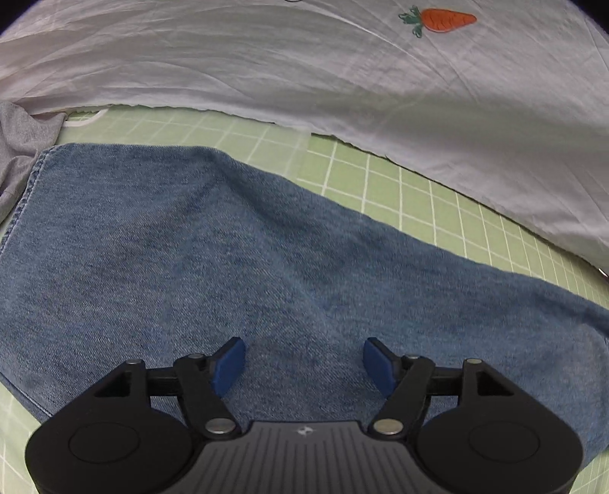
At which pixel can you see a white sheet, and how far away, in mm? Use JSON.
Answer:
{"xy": [343, 76], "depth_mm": 236}

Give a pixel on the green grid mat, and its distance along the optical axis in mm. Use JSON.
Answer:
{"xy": [438, 197], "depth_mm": 282}

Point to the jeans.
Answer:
(236, 265)

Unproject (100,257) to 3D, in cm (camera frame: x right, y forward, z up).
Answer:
(-14.2, 16.1, 1.4)

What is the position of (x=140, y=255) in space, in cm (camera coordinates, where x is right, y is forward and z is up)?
(-11.3, 17.3, 1.5)

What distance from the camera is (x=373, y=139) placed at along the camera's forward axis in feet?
0.947

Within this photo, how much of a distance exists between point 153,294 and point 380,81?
28.0 centimetres

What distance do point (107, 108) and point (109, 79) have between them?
1.70 inches

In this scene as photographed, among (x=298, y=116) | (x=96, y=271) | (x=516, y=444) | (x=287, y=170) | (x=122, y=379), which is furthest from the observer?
(x=298, y=116)

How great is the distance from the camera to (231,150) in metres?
0.253

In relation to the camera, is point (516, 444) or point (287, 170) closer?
point (516, 444)

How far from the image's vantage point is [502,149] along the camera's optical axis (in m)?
0.245

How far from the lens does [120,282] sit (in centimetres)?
16.3

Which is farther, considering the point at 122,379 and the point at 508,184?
the point at 508,184

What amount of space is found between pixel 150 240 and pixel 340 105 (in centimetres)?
23.3

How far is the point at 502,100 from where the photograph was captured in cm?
19.4

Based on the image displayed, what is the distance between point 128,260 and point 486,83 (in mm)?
353

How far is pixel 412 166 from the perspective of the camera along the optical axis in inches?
11.46

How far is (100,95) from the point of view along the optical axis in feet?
0.813

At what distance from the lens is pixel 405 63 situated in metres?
0.207
